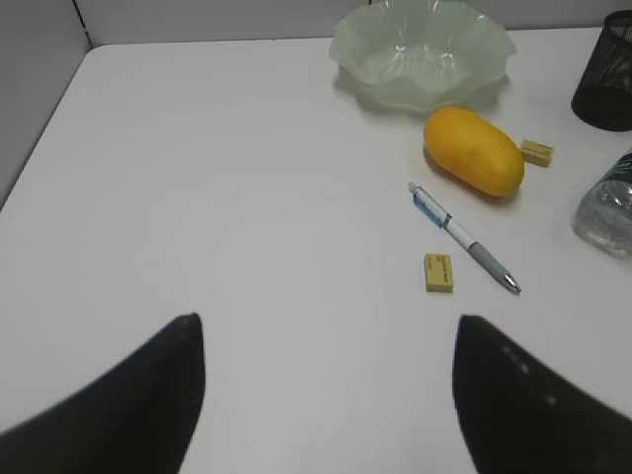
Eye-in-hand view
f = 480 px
which is closer to the gripper fingertips, the small yellow eraser at (437, 266) or the pen at (429, 206)?
the small yellow eraser

Going sideways, which direction moves the gripper away from the bottle at (602, 222): right or left?
left

Would advancing the gripper 20 cm along its pointing direction leave the fingertips short of the point level with the bottle at (602, 222)? Reply YES or NO.
YES

